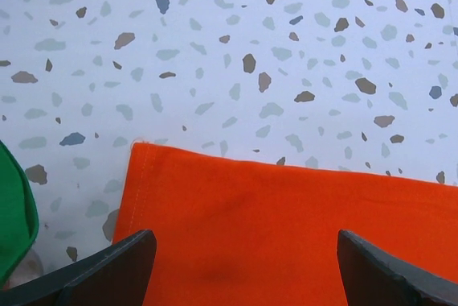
Question: Scanning sideways across the image, starting from which edge, left or right, would the green cloth near (18, 212) turn up sooner?
Answer: left

Question: Which side of the image is free of the green cloth near (18, 212), left or right?
Answer: right

